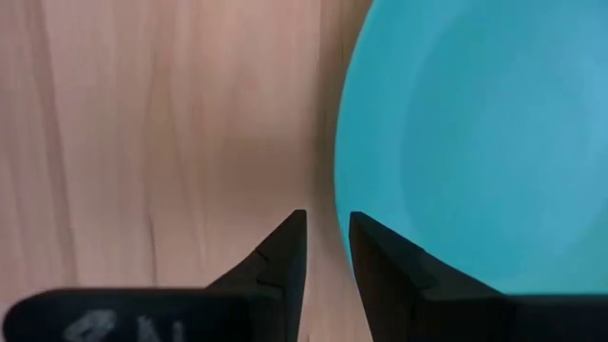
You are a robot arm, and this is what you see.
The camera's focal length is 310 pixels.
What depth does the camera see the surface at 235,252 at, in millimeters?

134 mm

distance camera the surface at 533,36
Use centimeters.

13.3 cm

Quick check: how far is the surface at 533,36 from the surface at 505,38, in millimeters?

14 mm

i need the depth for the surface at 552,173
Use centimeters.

15.1 cm

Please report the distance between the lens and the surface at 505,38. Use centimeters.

13.1 cm

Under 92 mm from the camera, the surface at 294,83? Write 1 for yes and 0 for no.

0

